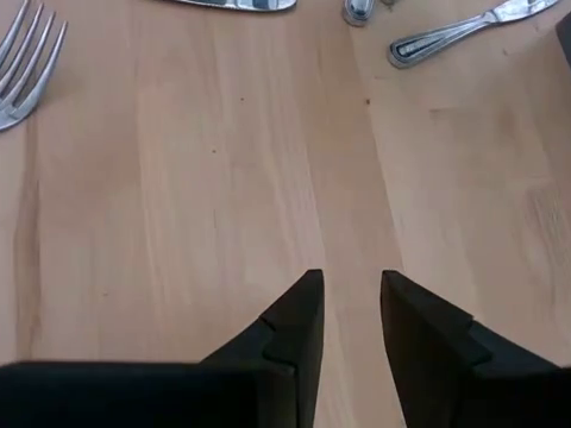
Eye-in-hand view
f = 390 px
Is the knife seen at [414, 48] further left than the gripper is? (yes/no) No
Would the hand remain short of the knife seen at [414, 48] following a 400 mm forward move along its axis? (yes/no) No
